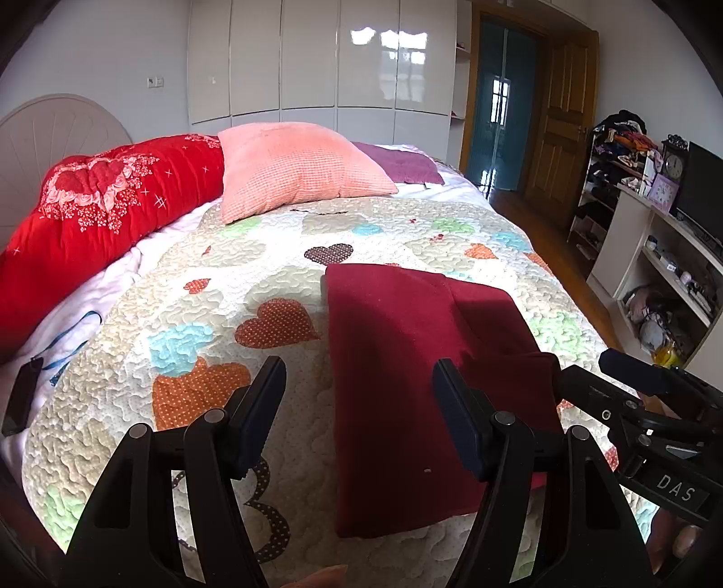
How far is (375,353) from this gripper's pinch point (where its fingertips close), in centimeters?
8.1

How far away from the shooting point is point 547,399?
0.495ft

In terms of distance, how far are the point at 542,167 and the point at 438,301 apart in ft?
9.879

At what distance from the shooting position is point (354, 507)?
0.414 feet

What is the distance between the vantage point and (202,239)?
1.586 ft

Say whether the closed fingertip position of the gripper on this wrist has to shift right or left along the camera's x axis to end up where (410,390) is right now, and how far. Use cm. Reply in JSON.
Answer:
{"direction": "right", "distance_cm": 3.7}

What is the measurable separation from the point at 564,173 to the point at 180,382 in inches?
115.83

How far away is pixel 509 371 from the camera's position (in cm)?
18.2

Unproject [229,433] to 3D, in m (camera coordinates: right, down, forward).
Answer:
(-0.037, 0.040, 0.068)

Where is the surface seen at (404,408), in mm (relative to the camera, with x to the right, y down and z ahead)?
(31, 74, 172)

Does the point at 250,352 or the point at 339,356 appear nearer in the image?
the point at 339,356

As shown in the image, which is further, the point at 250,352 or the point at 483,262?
the point at 483,262

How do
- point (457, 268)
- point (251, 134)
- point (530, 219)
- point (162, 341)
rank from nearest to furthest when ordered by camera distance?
point (162, 341), point (457, 268), point (251, 134), point (530, 219)

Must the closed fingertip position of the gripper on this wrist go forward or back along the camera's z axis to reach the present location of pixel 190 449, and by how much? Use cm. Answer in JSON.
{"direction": "back", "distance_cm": 7.3}

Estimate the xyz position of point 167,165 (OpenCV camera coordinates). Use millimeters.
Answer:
(-458, -316, 503)

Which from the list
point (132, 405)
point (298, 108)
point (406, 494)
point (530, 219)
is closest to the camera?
point (406, 494)

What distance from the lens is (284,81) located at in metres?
1.561

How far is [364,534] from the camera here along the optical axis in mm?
121

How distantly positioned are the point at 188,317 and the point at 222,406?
157 millimetres

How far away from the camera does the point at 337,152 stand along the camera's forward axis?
1.882ft

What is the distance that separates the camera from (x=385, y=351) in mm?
213

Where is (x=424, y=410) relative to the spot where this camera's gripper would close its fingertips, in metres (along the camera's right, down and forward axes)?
(0.045, 0.040, 0.039)

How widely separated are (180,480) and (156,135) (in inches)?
87.57

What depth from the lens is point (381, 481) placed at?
0.135m

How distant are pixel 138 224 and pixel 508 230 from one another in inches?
31.98

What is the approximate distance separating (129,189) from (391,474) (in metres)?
0.659

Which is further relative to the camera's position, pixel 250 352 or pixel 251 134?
pixel 251 134
